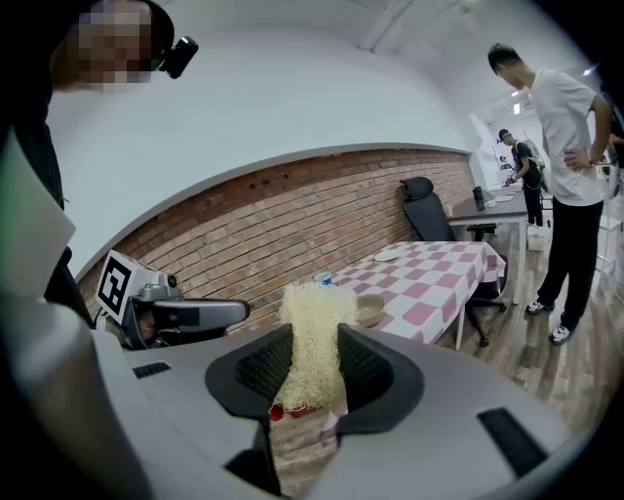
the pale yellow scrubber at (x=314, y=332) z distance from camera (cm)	10.5
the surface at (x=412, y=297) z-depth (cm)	40.8
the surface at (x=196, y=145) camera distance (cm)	50.6
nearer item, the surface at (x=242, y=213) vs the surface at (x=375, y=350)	surface at (x=375, y=350)
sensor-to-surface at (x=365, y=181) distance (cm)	95.2
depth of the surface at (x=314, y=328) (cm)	10.6
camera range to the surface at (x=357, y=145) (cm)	79.7
